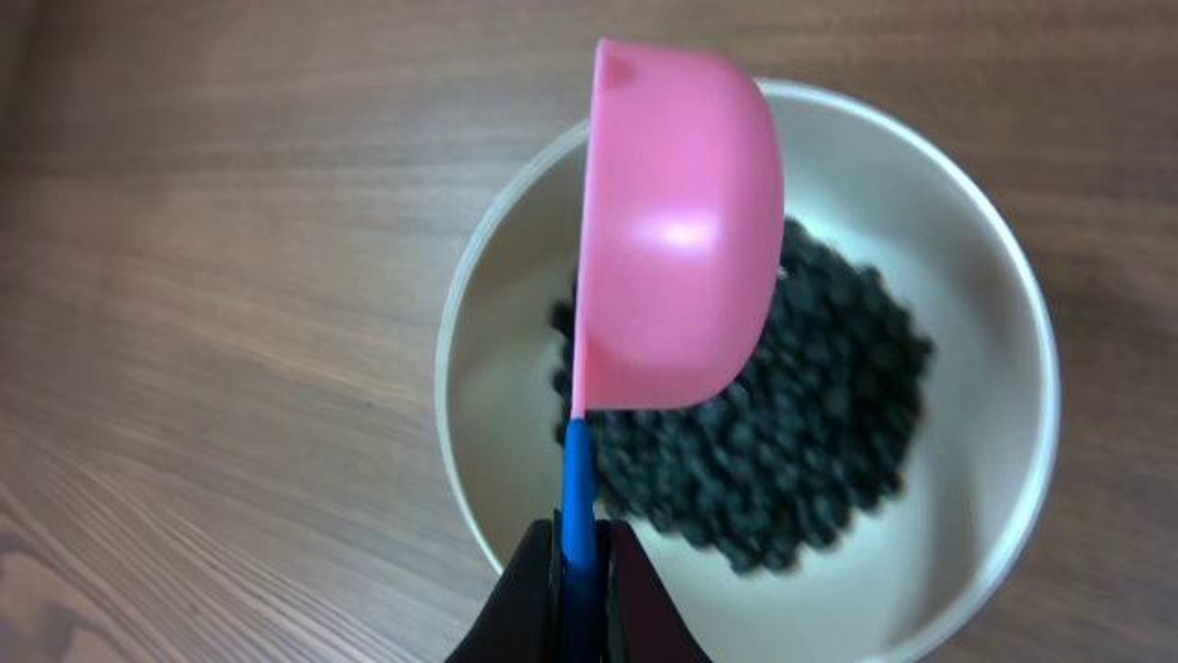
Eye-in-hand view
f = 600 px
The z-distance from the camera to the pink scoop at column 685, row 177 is 4 inches.
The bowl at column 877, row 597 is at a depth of 6 inches.
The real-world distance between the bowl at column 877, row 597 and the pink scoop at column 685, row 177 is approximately 5 inches.
